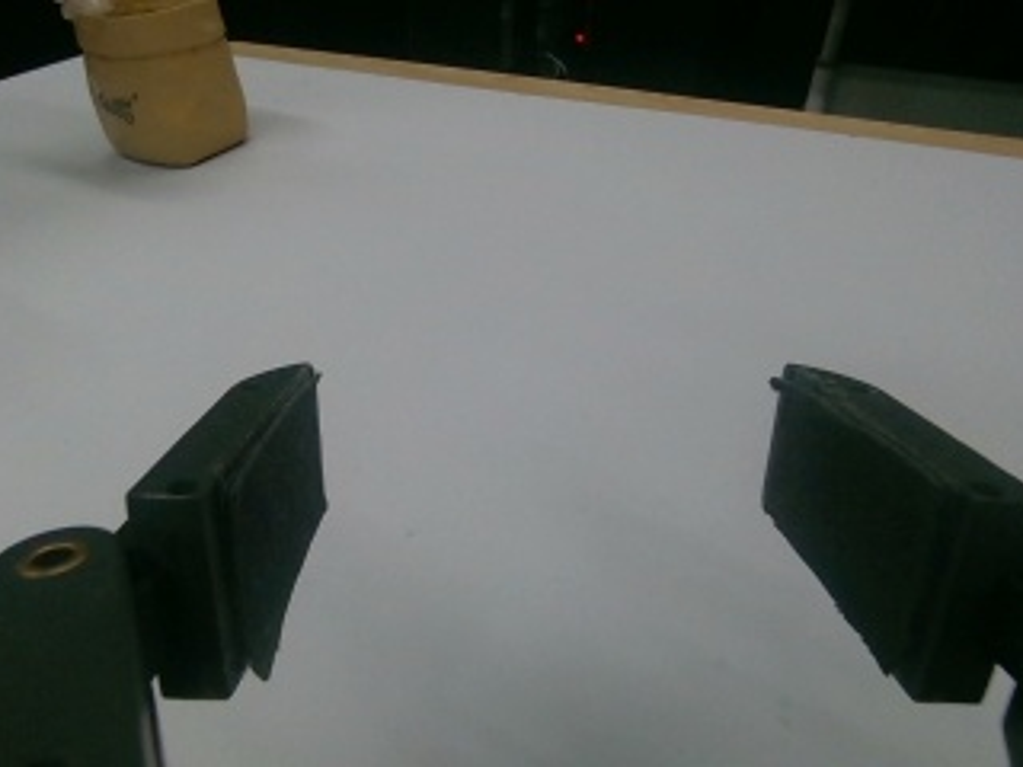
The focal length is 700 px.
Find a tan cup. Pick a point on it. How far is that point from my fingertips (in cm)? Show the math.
Where the fingertips would meet: pixel (539, 424), depth ≈ 11.2 cm
Tan cup: pixel (164, 81), depth ≈ 35.4 cm
Ahead = object depth - fingertip depth = 35.4 - 11.2 = 24.2 cm
Right of the fingertips ≈ -17.3 cm
Down from the fingertips ≈ -16.2 cm
Total distance = √(ahead² + right² + down²) = √(24.2² + (-17.3)² + (-16.2)²) = 33.9 cm
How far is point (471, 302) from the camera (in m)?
0.260
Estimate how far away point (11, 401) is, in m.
0.228
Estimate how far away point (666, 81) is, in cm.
165.8
